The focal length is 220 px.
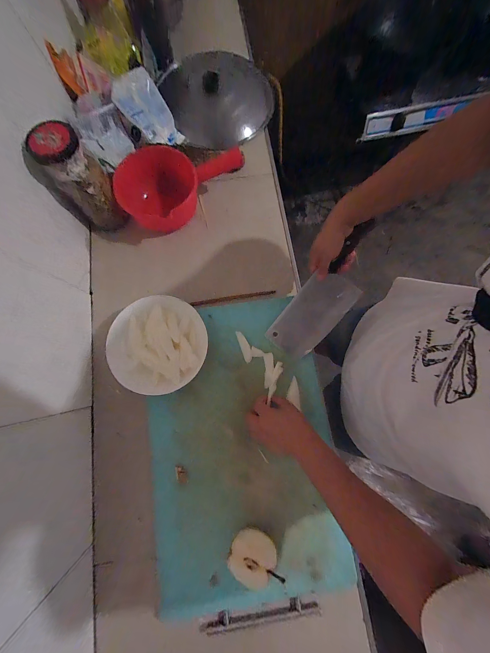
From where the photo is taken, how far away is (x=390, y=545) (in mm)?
280

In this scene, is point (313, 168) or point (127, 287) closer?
point (127, 287)

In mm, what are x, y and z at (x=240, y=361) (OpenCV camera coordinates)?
(-9, 74, 475)

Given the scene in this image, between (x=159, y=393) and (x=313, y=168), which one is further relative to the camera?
(x=313, y=168)

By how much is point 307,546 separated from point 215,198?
0.760 meters

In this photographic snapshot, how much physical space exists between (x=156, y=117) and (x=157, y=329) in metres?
0.516

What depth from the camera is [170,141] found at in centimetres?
55.7

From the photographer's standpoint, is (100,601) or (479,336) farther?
(100,601)

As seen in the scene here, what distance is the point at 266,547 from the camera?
384 millimetres

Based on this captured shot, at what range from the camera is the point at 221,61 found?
0.604 m

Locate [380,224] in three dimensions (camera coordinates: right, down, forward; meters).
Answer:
(0.232, -0.175, 0.385)

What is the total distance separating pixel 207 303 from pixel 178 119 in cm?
68.8

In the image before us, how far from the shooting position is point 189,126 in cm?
76.4

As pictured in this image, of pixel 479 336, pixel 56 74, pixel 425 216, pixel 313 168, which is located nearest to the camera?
pixel 479 336

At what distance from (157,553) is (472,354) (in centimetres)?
57.8

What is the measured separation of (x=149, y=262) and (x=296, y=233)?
959 mm

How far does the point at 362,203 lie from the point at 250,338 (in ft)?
1.026

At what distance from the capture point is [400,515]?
11.82 inches

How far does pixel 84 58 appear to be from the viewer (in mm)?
508

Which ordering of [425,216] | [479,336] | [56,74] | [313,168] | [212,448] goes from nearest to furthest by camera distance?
[479,336], [425,216], [212,448], [56,74], [313,168]

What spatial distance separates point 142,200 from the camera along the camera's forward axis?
524mm

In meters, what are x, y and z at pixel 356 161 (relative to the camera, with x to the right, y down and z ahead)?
(0.619, -0.915, 1.241)

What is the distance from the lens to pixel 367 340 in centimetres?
42.3
